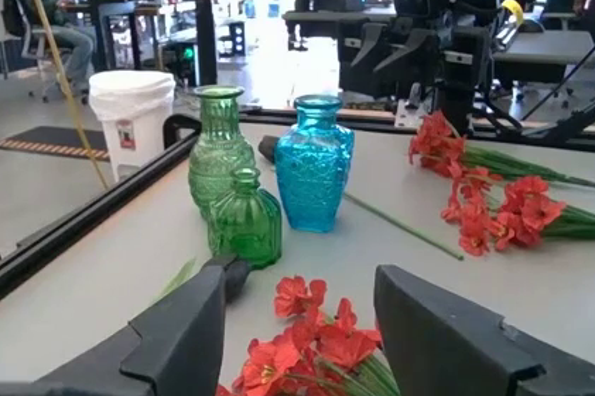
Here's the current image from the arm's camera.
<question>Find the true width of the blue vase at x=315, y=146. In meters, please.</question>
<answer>roughly 0.071 meters</answer>
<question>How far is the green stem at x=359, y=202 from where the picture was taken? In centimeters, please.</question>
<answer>roughly 51.6 centimeters</answer>
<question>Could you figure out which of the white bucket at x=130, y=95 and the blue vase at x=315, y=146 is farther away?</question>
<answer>the white bucket</answer>
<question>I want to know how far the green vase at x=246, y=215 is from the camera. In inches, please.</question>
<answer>roughly 15.5 inches</answer>
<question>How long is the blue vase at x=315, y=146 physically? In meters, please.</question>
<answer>roughly 0.133 meters</answer>
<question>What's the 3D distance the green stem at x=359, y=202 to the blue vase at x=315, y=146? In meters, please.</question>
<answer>roughly 0.123 meters</answer>
